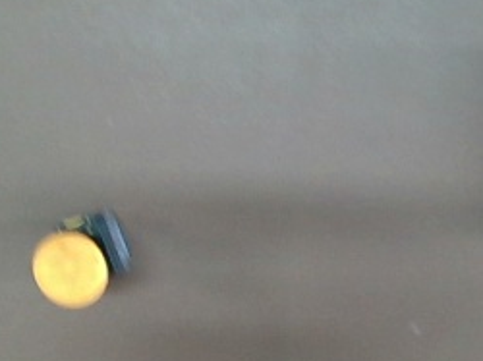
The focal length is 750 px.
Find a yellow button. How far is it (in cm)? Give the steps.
Pixel: (68, 263)
Edge pixels: (70, 232), (70, 307)
Span in the image = 307 − 232 = 75 px
Physical span ≈ 4.0 cm
Depth = focal length × physical span / span in the image = 750 × 4.0 / 75 = 40.0 cm
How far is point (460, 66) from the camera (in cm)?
43.9
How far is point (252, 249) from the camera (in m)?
0.47
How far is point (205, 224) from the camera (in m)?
0.46
